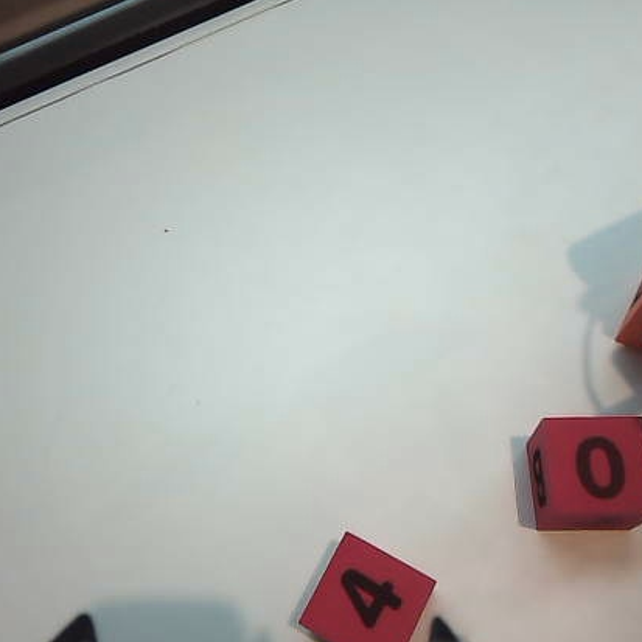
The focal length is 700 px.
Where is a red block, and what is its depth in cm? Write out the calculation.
Pixel: (364, 608)
Endpoints: (319, 581), (413, 630)
Apparent span = sqrt((413 - 319)^2 + (630 - 581)^2) = 106 px
Actual span ≈ 5.0 cm
Depth = focal length * actual span / apparent span = 700 * 5.0 / 106 = 33.0 cm
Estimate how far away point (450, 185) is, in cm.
48.6
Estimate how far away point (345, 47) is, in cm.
54.2
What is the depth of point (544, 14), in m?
0.534
